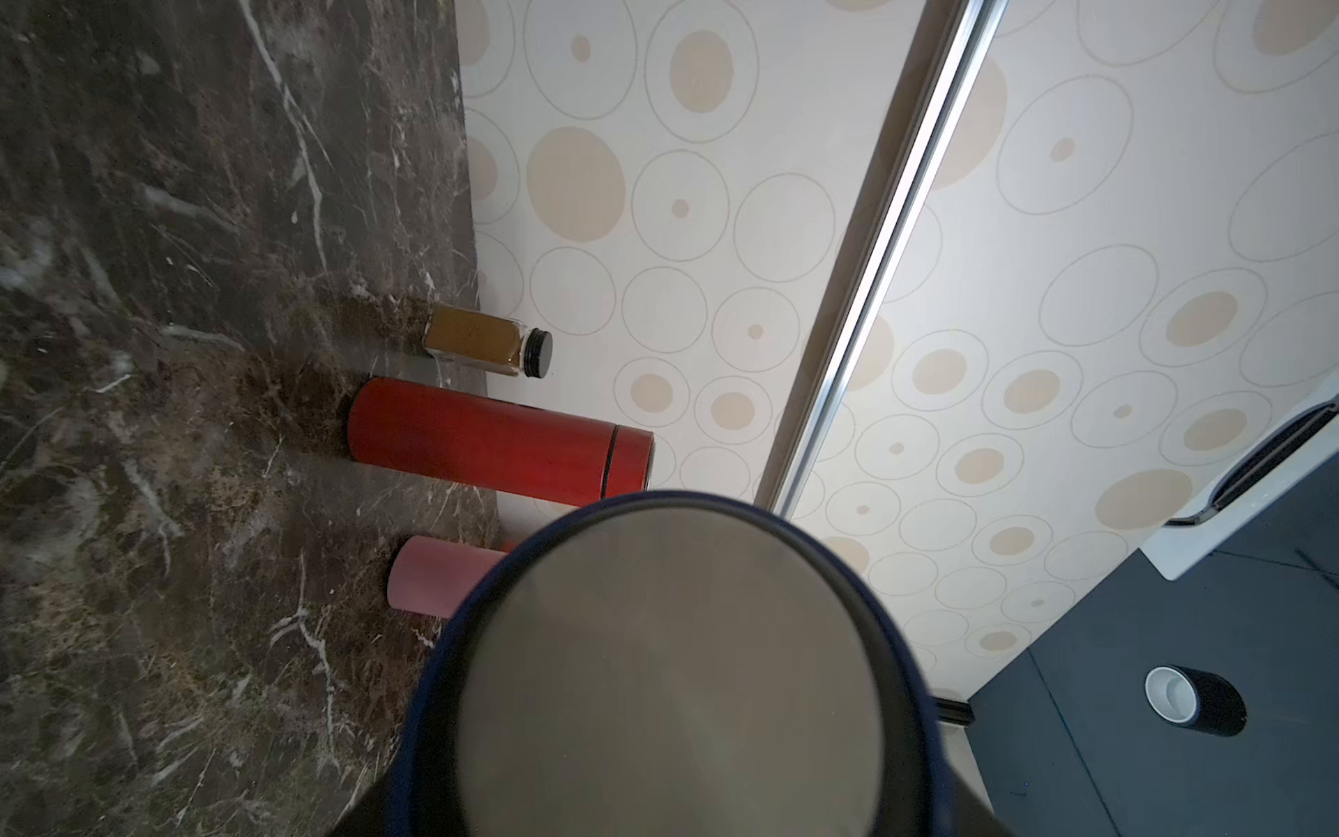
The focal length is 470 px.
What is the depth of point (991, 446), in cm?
60.6
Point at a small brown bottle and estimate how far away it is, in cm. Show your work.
Pixel: (495, 344)
Opposite edges: (427, 328), (551, 357)
Apparent size = √((551 − 427)² + (357 − 328)²) = 127 px
Physical size ≈ 11.2 cm
Distance = focal length × physical size / apparent size = 470 × 11.2 / 127 = 41.4 cm
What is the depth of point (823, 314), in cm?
54.3
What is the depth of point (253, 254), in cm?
24.3
